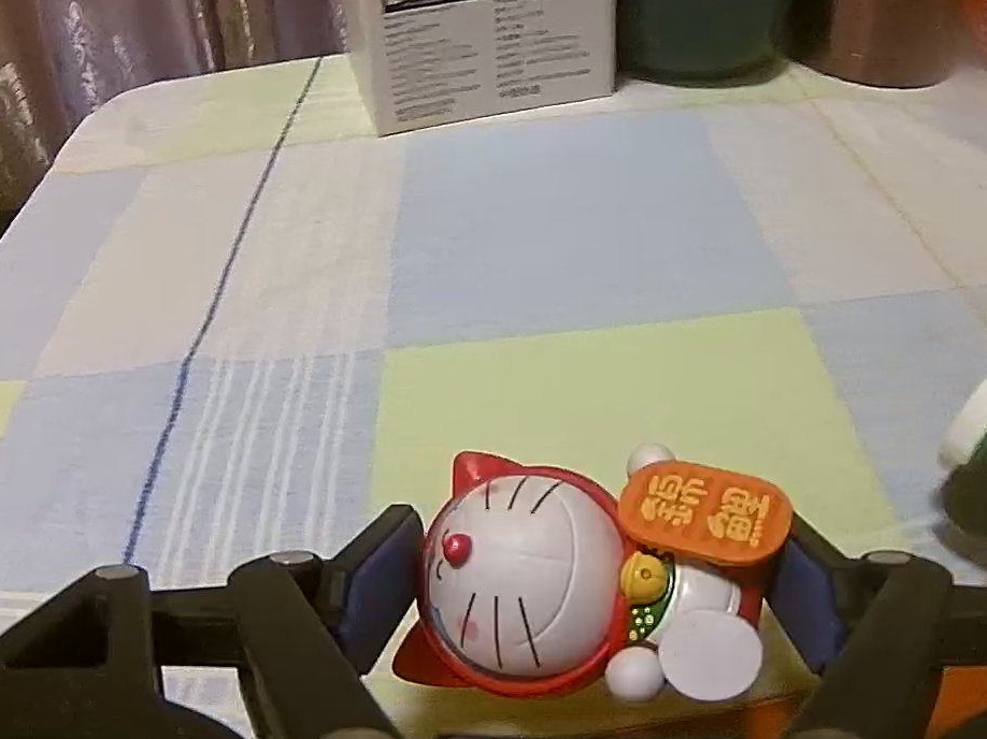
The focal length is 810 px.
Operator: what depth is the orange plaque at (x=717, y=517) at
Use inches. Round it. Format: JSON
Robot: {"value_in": 5}
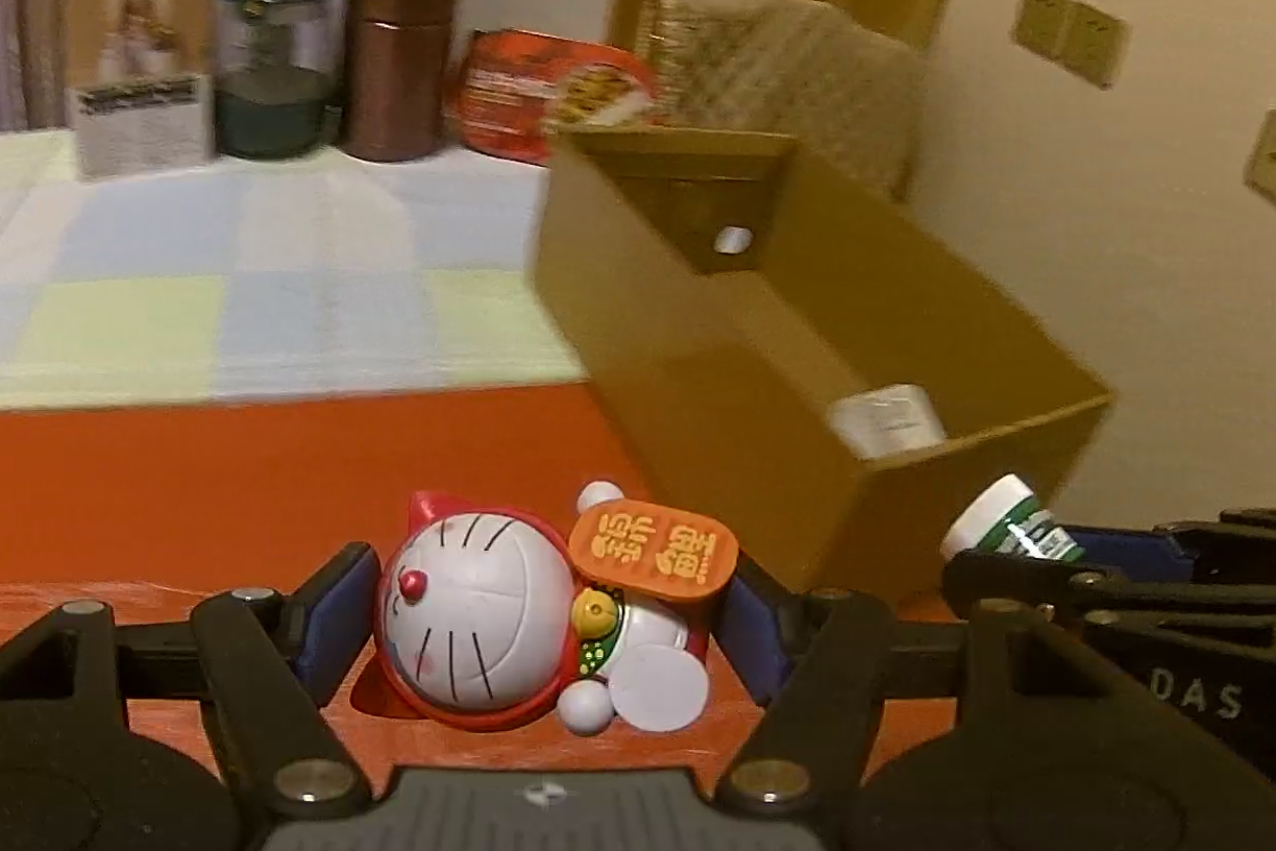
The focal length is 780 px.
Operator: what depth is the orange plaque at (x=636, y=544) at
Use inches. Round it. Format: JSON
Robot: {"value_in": 5}
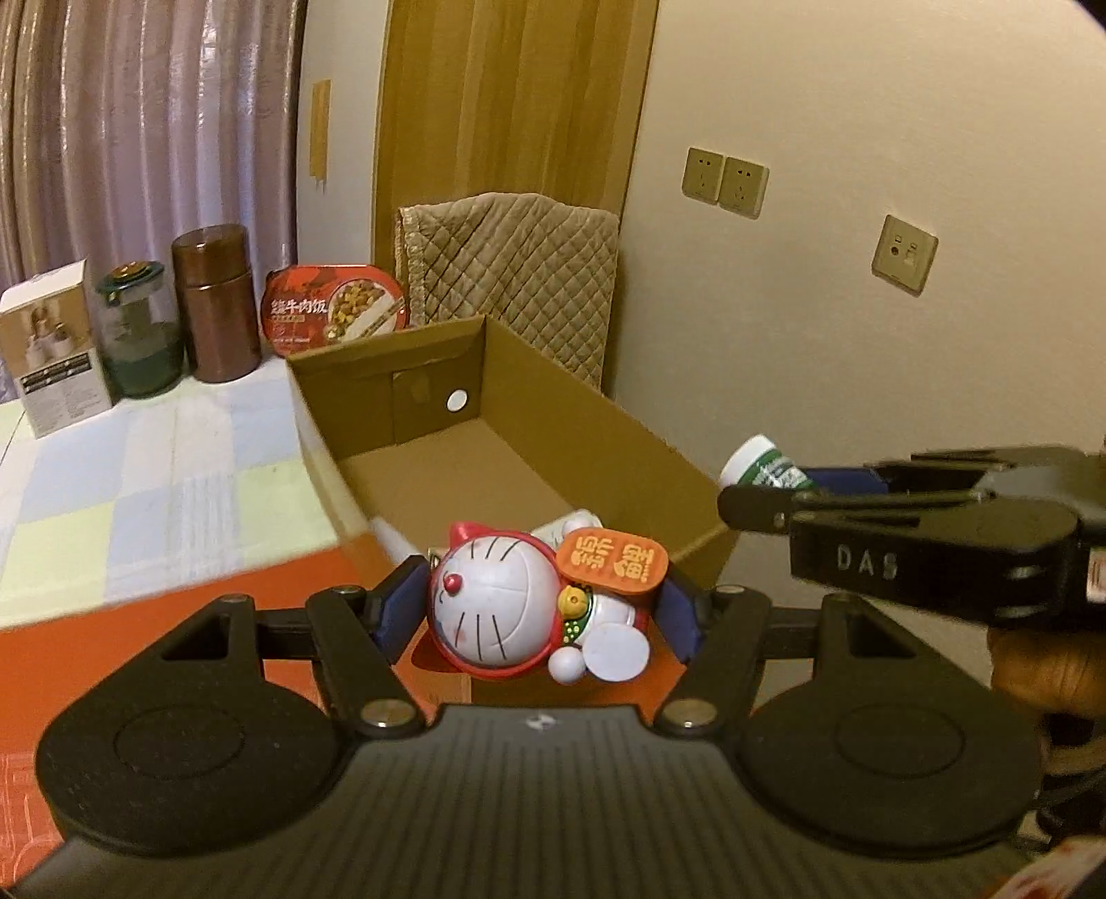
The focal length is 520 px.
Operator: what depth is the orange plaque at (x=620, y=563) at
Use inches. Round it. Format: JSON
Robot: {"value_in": 5}
